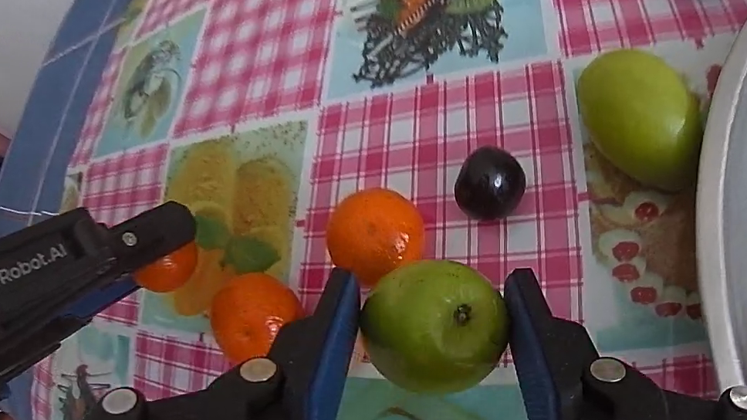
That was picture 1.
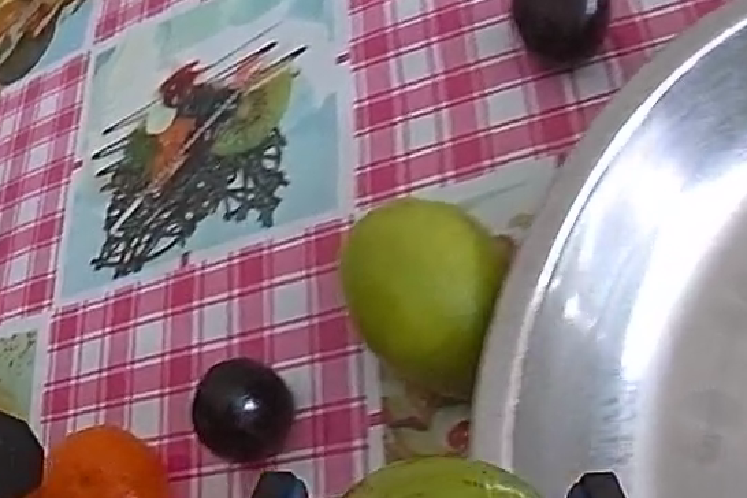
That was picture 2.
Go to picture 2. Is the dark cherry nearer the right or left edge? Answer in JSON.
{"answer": "left"}
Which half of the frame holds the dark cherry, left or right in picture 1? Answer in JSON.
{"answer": "right"}
